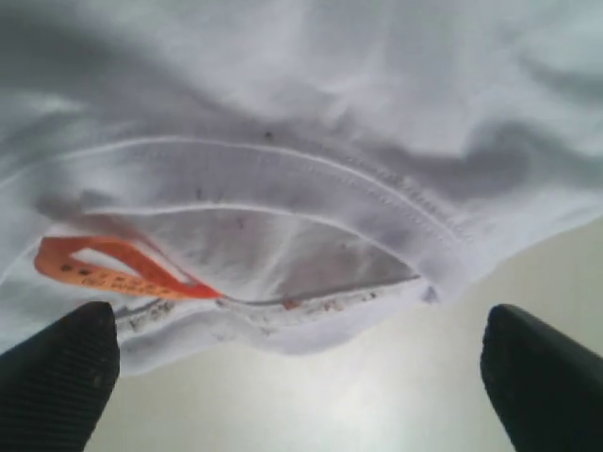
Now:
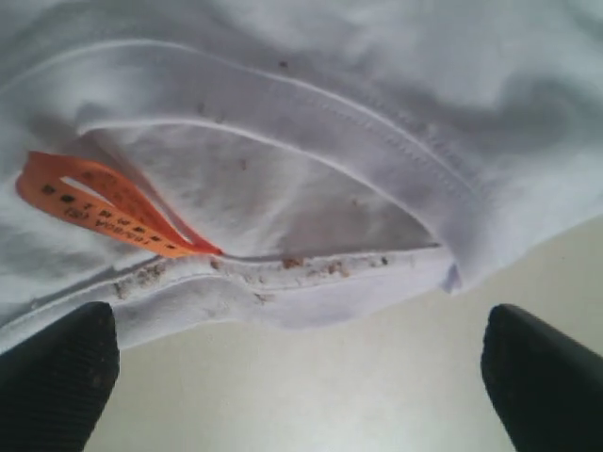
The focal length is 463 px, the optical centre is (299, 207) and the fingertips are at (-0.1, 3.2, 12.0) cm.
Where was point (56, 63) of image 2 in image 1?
[55, 162]
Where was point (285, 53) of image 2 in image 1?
[269, 123]
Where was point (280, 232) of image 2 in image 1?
[279, 280]
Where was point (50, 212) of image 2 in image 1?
[69, 282]
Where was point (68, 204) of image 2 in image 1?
[85, 276]
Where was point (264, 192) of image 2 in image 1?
[262, 248]
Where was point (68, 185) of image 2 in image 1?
[83, 261]
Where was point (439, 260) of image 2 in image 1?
[420, 287]
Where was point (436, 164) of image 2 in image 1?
[413, 210]
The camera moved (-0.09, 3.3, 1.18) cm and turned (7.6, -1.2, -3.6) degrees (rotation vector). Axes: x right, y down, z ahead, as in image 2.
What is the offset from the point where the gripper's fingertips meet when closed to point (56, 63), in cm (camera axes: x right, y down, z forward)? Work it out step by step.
Match in image 1: (55, 162)
Lens distortion: small
Without the rotation = (55, 162) rotated by (-7.6, 1.2, 3.6) degrees = (70, 209)
Disparity in y = 209 - 63 = 146 px
Pixels from centre = 209 - 207 = 2 px
Depth = (focal length * move down - pixels from centre * move ahead) / disparity = (463 * 3.3 - 2 * 1.18) / 146 = (1527.9 - 2.36) / 146 = 1525.54 / 146 = 10.4 cm
Right of the camera = (x - centre x) * depth / focal length = (56 - 299) * 10.4 / 463 = -5.5 cm
Down from the camera = (y - centre y) * depth / focal length = (63 - 207) * 10.4 / 463 = -3.2 cm
Offset = (right, down, depth) - fingertips = (-5.5, -3.2, 10.4) - (-0.1, 3.2, 12.0) = (-5.4, -6.4, -1.6) cm
If I closed now, would that point be between the fingertips? no
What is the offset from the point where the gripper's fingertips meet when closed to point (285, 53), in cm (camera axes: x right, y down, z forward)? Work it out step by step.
Match in image 1: (269, 123)
Lens distortion: small
Without the rotation = (269, 123) rotated by (-7.6, 1.2, 3.6) degrees = (282, 184)
Disparity in y = 184 - 53 = 131 px
Pixels from centre = 184 - 207 = -23 px
Depth = (focal length * move down - pixels from centre * move ahead) / disparity = (463 * 3.3 - (-23) * 1.18) / 131 = (1527.9 - (-27.14)) / 131 = 1555.04 / 131 = 11.9 cm
Right of the camera = (x - centre x) * depth / focal length = (285 - 299) * 11.9 / 463 = -0.4 cm
Down from the camera = (y - centre y) * depth / focal length = (53 - 207) * 11.9 / 463 = -4.0 cm
Offset = (right, down, depth) - fingertips = (-0.4, -4.0, 11.9) - (-0.1, 3.2, 12.0) = (-0.3, -7.2, -0.1) cm
If I closed now, would that point be between the fingertips? no
